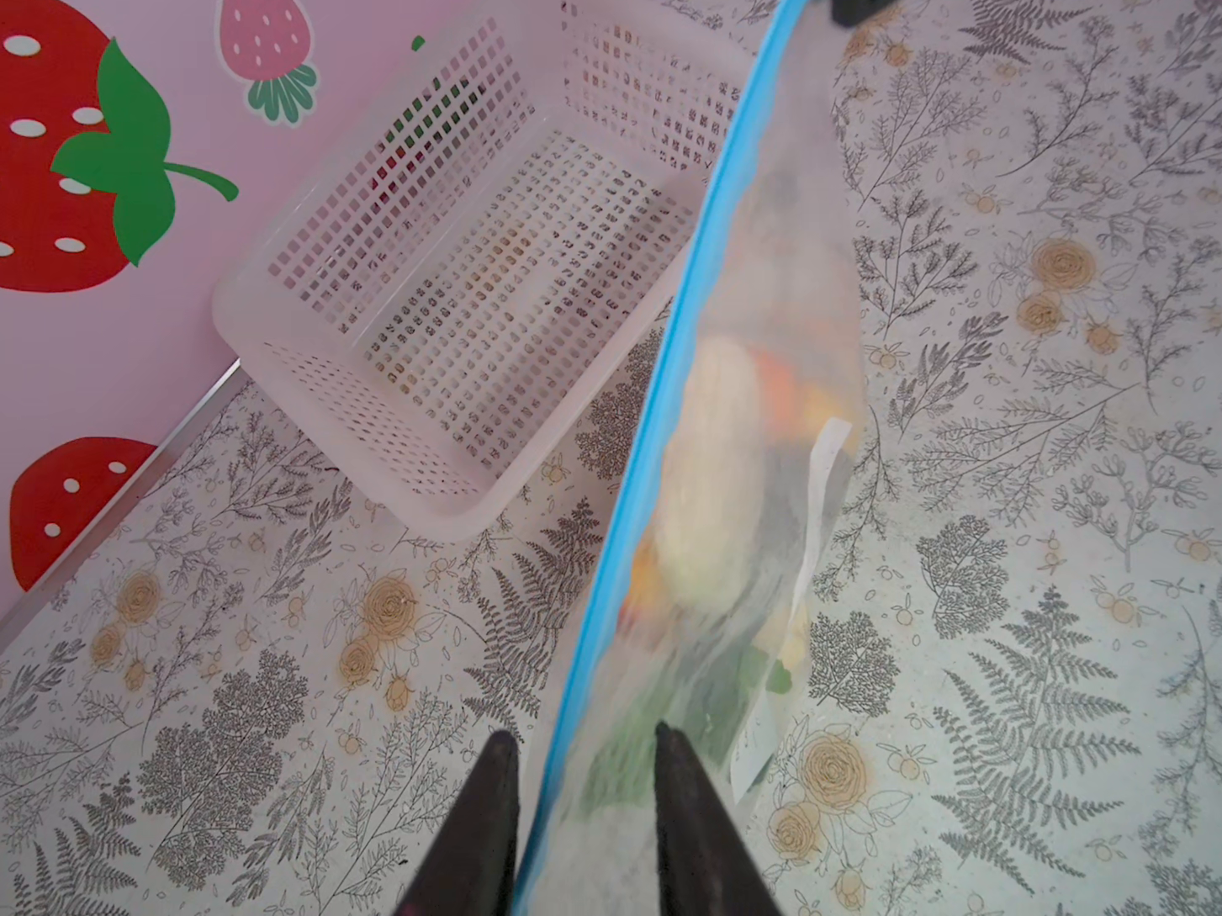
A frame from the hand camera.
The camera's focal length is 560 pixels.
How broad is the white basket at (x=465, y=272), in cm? About 35.5 cm.
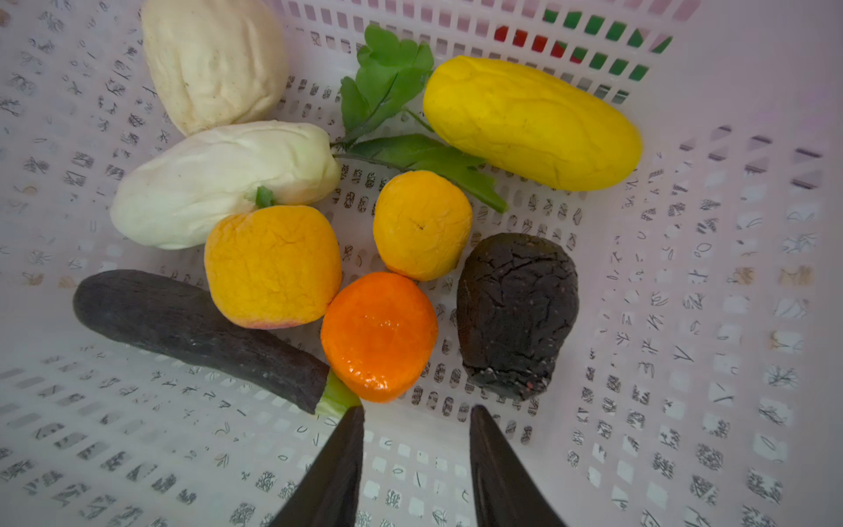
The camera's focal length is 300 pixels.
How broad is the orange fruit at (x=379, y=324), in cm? About 5.4 cm.
